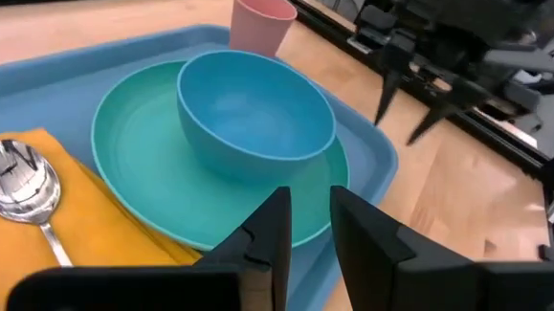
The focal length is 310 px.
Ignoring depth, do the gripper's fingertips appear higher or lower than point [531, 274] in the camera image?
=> higher
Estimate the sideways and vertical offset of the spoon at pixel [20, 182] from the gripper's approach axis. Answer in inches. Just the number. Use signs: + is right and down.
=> (-8.1, 2.0)
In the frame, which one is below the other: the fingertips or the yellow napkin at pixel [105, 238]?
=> the yellow napkin at pixel [105, 238]
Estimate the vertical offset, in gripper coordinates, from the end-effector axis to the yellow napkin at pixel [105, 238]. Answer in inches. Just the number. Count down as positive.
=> 3.8
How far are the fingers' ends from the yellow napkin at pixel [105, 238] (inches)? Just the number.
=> 7.9
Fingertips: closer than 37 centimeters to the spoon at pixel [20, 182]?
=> yes
